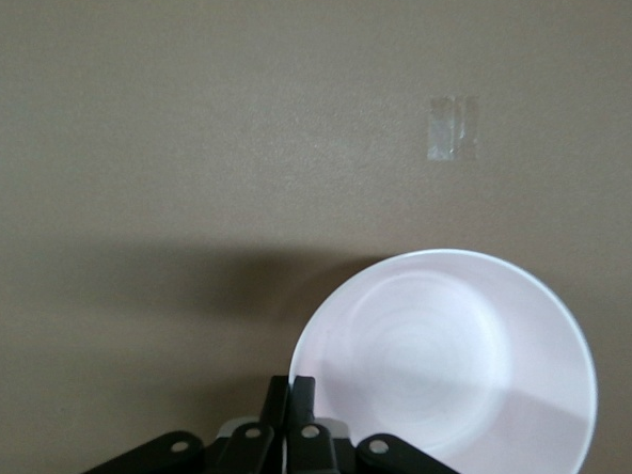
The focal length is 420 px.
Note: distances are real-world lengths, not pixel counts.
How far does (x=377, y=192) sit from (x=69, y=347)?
0.518ft

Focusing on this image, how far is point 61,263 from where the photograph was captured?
0.609ft

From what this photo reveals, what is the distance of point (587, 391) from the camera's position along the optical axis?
154 mm

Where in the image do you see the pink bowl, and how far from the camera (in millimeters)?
(447, 362), 192 millimeters

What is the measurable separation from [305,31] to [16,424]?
22.3 cm

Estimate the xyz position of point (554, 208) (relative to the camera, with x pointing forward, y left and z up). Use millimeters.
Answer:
(190, -110, 13)

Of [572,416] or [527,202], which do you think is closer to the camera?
[572,416]

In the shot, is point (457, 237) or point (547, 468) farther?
point (457, 237)

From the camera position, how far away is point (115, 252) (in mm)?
186

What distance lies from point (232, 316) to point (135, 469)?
0.308 ft

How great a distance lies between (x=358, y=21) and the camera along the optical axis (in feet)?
0.593

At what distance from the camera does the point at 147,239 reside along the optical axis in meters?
0.186

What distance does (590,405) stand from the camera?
15.3cm

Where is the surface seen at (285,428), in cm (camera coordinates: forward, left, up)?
(13.7, 1.0, -6.4)

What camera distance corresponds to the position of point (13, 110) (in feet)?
0.589

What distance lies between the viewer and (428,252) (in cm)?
16.4

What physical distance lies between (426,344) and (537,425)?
0.054 metres
